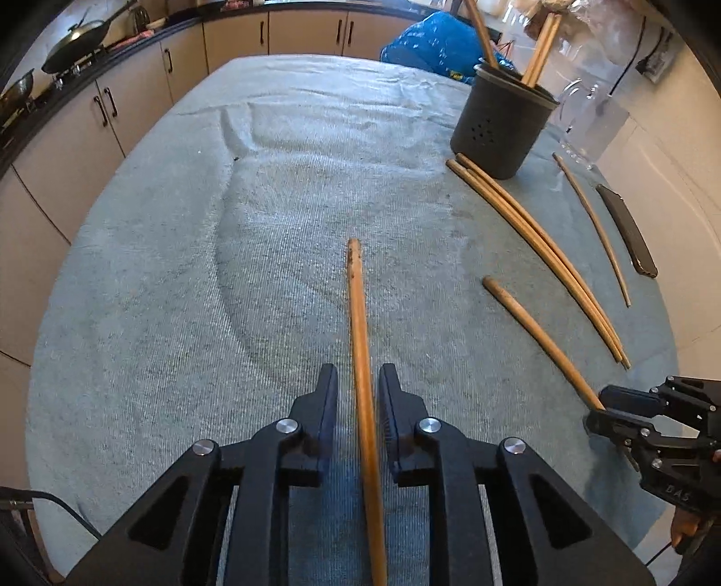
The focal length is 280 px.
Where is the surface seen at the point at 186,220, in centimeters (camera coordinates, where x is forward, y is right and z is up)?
(15.3, -11.5, 5.3)

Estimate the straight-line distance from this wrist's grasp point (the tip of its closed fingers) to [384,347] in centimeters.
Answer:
1.8

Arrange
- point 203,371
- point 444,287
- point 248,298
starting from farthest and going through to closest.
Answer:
point 444,287 > point 248,298 > point 203,371

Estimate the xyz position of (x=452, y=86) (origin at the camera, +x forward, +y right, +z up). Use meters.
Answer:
(0.332, 0.150, 0.346)

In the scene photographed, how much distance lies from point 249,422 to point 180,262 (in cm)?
10.1

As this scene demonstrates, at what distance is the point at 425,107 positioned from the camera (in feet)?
0.88

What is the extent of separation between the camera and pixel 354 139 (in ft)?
0.70

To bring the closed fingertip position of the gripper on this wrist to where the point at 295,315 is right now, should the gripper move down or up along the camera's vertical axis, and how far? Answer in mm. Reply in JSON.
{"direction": "up", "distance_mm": 27}

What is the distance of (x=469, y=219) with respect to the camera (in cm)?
18.9

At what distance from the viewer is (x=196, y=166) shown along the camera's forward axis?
17.6cm

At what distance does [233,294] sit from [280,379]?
5.2 centimetres

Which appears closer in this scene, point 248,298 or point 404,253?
point 248,298

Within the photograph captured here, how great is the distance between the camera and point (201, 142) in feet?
0.62

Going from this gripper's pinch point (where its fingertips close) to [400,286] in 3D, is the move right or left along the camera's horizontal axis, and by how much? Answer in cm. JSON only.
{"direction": "right", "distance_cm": 2.4}

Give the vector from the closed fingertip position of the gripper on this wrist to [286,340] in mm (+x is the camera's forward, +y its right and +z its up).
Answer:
(2, -35, 15)

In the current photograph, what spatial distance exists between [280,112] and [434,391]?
27.4 cm

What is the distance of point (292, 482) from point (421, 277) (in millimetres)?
128

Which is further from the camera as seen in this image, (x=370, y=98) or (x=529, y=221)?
(x=370, y=98)

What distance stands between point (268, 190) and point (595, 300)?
10.94 inches

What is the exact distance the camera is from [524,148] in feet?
0.63

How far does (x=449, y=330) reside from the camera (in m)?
0.15

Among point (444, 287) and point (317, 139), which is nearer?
point (444, 287)

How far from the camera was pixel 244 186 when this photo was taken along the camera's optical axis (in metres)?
0.17

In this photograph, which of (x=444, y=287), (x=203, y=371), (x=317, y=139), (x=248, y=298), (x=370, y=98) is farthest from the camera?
(x=370, y=98)

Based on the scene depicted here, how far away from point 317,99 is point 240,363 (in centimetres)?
27.6

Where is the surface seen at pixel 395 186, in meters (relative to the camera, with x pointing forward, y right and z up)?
(0.191, 0.027, 0.083)

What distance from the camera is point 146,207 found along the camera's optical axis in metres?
0.15
